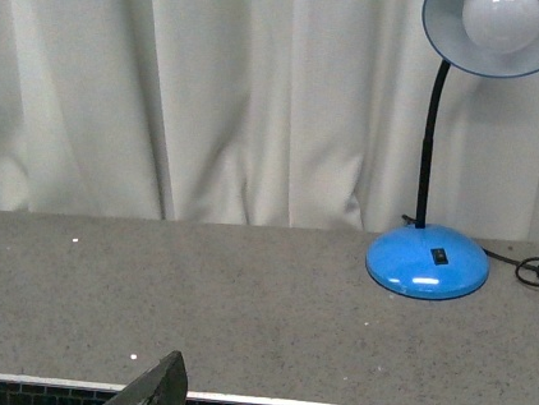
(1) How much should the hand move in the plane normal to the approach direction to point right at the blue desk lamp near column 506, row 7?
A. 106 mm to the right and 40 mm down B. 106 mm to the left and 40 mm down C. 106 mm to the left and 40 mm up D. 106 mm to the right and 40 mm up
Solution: D
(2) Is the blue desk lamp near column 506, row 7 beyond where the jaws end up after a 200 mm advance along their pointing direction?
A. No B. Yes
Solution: B
